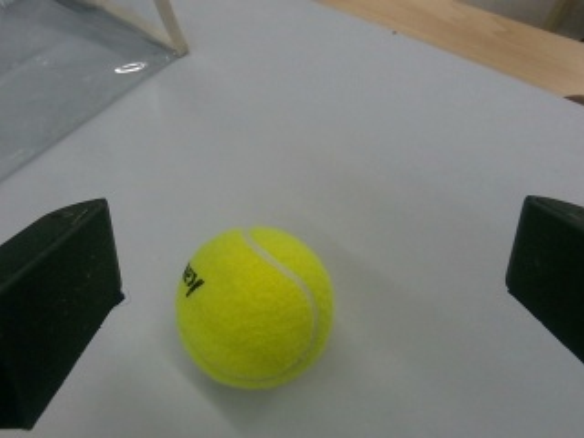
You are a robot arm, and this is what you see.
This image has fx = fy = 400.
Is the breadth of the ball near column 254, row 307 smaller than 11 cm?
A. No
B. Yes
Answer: B
